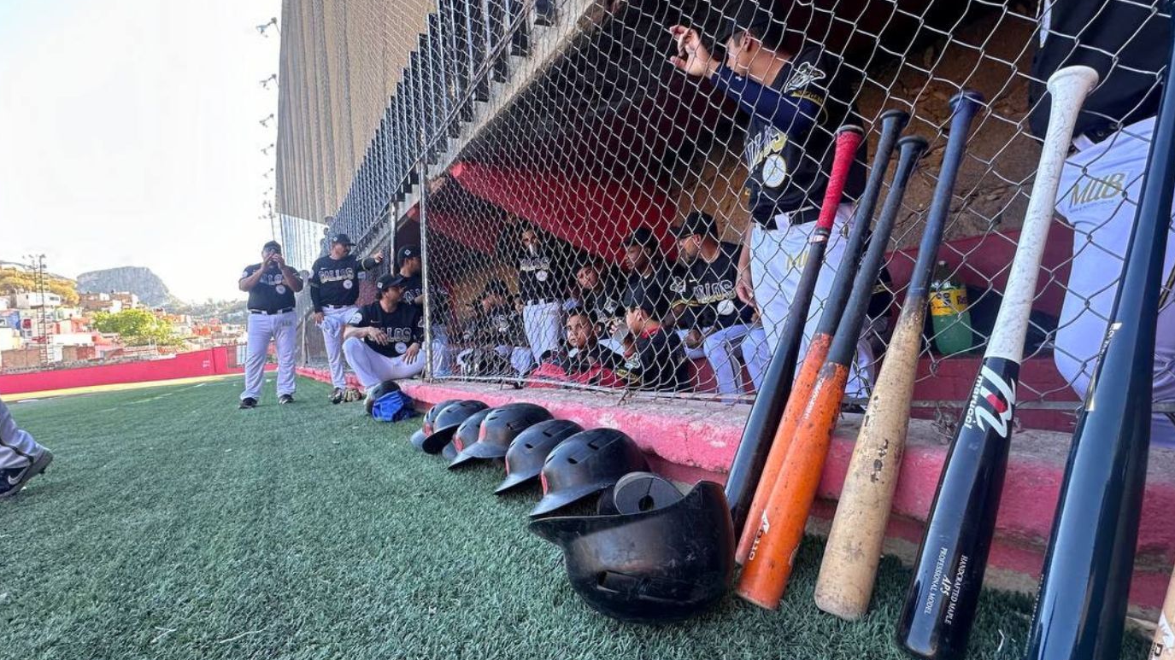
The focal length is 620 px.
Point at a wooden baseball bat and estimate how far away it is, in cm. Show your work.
Position in the image: (890, 409)
Edges: (839, 616), (970, 94)
Span in pixels = √((970 − 839)² + (616 − 94)²) = 538 px
Physical span ≈ 80.8 cm
Distance from the camera = focal length × physical span ÷ span in pixels = 620 × 80.8 ÷ 538 = 93.1 cm
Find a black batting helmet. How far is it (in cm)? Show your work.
Position in the image: (650, 557)
Edges: (566, 562), (734, 550)
Span in pixels = √((734 − 566)² + (562 − 550)²) = 168 px
Physical span ≈ 24.7 cm
Distance from the camera = focal length × physical span ÷ span in pixels = 620 × 24.7 ÷ 168 = 91.2 cm
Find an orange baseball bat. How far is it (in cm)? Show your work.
Position in the image: (819, 413)
Edges: (752, 603), (912, 136)
Span in pixels = √((912 − 752)² + (603 − 136)²) = 494 px
Physical span ≈ 80.6 cm
Distance from the camera = focal length × physical span ÷ span in pixels = 620 × 80.6 ÷ 494 = 101.2 cm
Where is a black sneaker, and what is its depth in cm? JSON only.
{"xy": [8, 480], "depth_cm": 208.5}
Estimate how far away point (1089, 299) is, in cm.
102.0
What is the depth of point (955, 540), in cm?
80.4
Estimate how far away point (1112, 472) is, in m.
0.711
